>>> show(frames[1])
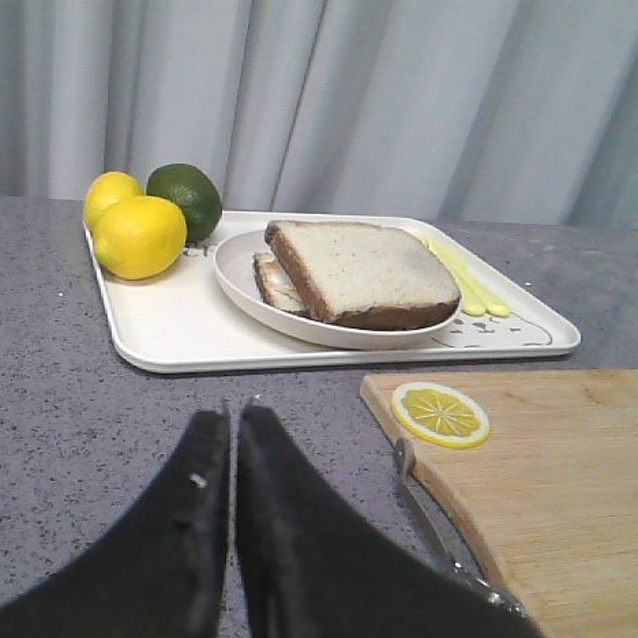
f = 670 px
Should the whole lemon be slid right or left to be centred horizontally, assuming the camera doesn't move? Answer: Right
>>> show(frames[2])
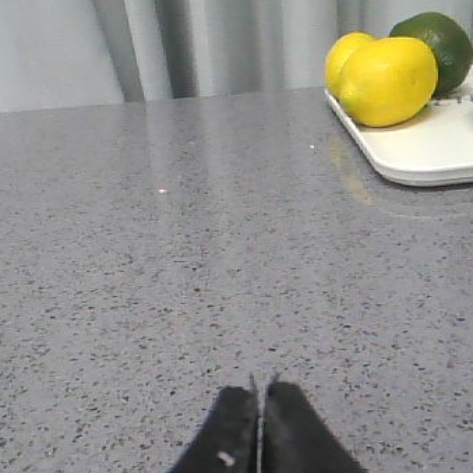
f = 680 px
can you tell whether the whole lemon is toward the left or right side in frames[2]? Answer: Right
